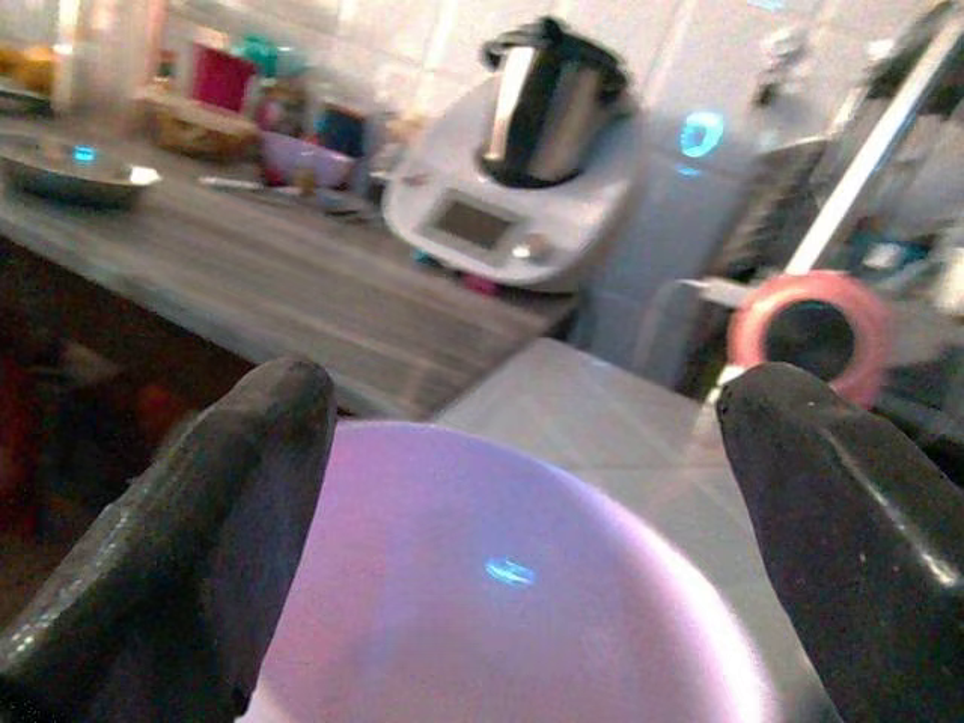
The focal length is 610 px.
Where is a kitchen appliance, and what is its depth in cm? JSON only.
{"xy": [514, 192], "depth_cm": 76.4}
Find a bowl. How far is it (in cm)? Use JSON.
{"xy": [286, 154], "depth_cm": 90.4}
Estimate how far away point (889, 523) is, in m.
0.062
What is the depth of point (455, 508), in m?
0.200
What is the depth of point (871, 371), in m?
0.508
